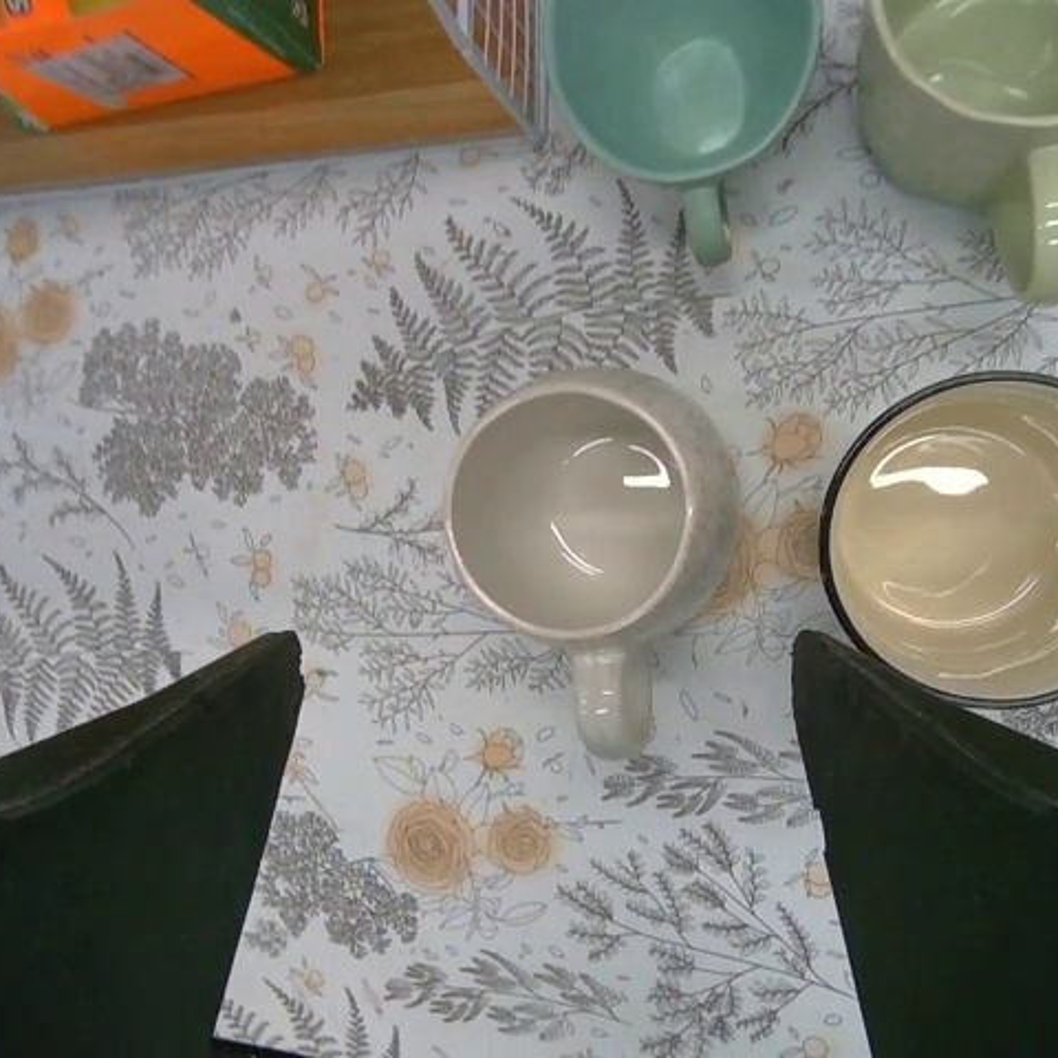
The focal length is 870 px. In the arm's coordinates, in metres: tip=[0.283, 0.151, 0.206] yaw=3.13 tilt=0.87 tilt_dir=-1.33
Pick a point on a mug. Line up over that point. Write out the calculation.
Mug: pixel (591, 497)
Where the gripper would land: (656, 589)
Error right in the picture ≈ -0.040 m
Error up in the picture ≈ 0.028 m
Picture right, in the arm's axes = (cos(yaw), sin(yaw)) = (cos(3.13), sin(3.13)) = (-1.000, 0.012)
Picture up, in the arm's axes = (-sin(yaw), cos(yaw)) = (-0.012, -1.000)
Move = error right * picture right + error up * picture up = -0.040 * (-1.000, 0.012) + 0.028 * (-0.012, -1.000) = (0.040, -0.028) m
Goal = tip + move = (0.283, 0.151) + (0.040, -0.028) = (0.323, 0.123) m
Distance to move = sqrt(0.040^2 + (-0.028)^2) = 0.049 m
Already lined up (within 0.02 m)? 0.049 >= 0.02, so no
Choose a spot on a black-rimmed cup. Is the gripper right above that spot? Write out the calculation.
Black-rimmed cup: pixel (1003, 519)
Where the gripper would land: (656, 589)
Error right in the picture ≈ 0.108 m
Error up in the picture ≈ 0.019 m
Picture right, in the arm's axes = (cos(yaw), sin(yaw)) = (cos(3.13), sin(3.13)) = (-1.000, 0.012)
Picture up, in the arm's axes = (-sin(yaw), cos(yaw)) = (-0.012, -1.000)
Move = error right * picture right + error up * picture up = 0.108 * (-1.000, 0.012) + 0.019 * (-0.012, -1.000) = (-0.108, -0.018) m
Goal = tip + move = (0.283, 0.151) + (-0.108, -0.018) = (0.175, 0.133) m
Distance to move = sqrt((-0.108)^2 + (-0.018)^2) = 0.109 m
Lined up (within 0.02 m)? 0.109 >= 0.02, so no
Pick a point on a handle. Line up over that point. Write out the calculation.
Handle: pixel (1043, 210)
Where the gripper would land: (656, 589)
Error right in the picture ≈ 0.102 m
Error up in the picture ≈ 0.102 m
Picture right, in the arm's axes = (cos(yaw), sin(yaw)) = (cos(3.13), sin(3.13)) = (-1.000, 0.012)
Picture up, in the arm's axes = (-sin(yaw), cos(yaw)) = (-0.012, -1.000)
Move = error right * picture right + error up * picture up = 0.102 * (-1.000, 0.012) + 0.102 * (-0.012, -1.000) = (-0.103, -0.101) m
Goal = tip + move = (0.283, 0.151) + (-0.103, -0.101) = (0.180, 0.050) m
Distance to move = sqrt((-0.103)^2 + (-0.101)^2) = 0.144 m
Already lined up (within 0.02 m)? 0.144 >= 0.02, so no
